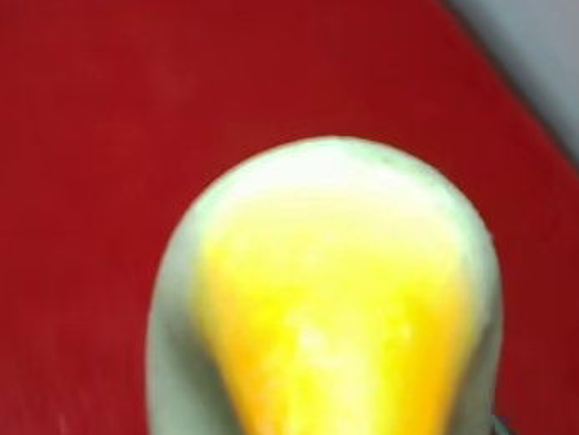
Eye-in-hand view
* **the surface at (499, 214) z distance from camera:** 40.0 centimeters
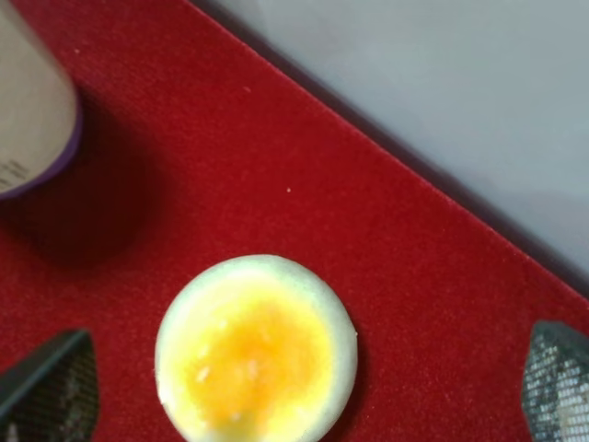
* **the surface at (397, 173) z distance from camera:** 22.6 centimeters
